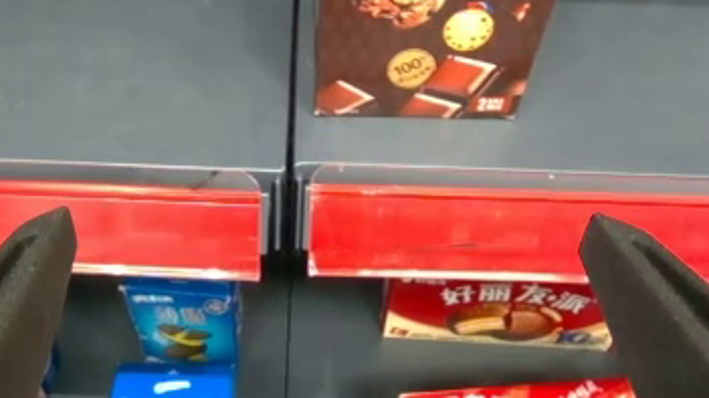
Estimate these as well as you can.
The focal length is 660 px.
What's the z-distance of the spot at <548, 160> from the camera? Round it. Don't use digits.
Thirty-one centimetres
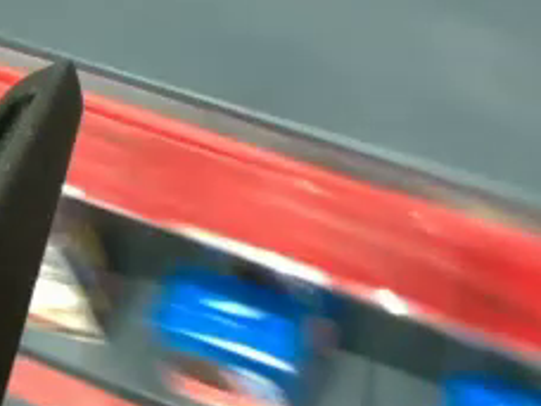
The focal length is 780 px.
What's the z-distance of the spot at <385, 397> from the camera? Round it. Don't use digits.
Sixty centimetres
